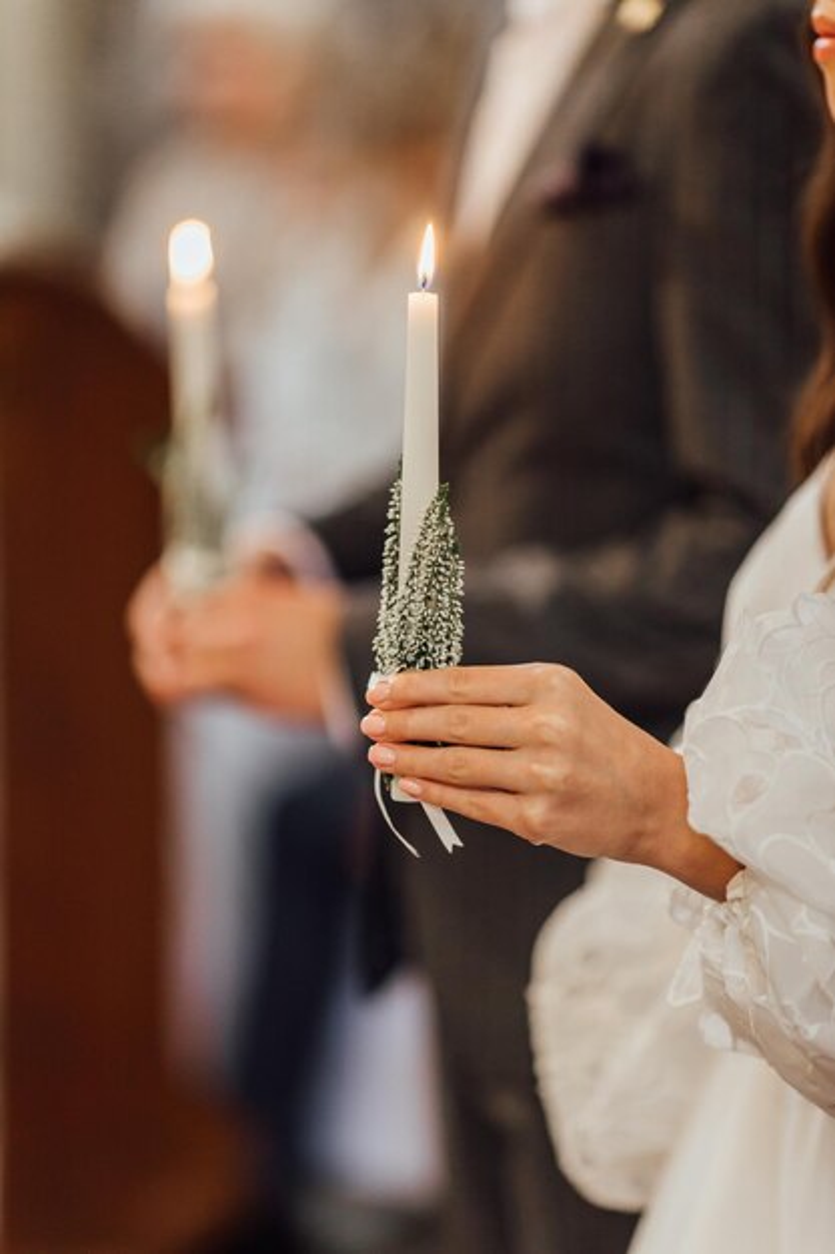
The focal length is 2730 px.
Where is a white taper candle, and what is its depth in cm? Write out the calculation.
Position in the image: (421, 405)
Endpoints: (401, 585), (429, 225)
Apparent size = √((429 - 401)² + (585 - 225)²) = 361 px
Actual size ≈ 15.8 cm
Depth = focal length · actual size / apparent size = 2730 · 15.8 / 361 = 119.5 cm
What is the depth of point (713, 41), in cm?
170.7
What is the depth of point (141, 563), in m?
2.559
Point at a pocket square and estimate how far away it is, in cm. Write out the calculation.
Position in the image: (587, 183)
Endpoints: (535, 197), (633, 169)
Apparent size = √((633 - 535)² + (197 - 169)²) = 102 px
Actual size ≈ 6.7 cm
Depth = focal length · actual size / apparent size = 2730 · 6.7 / 102 = 179.3 cm
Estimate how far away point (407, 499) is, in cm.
120.0
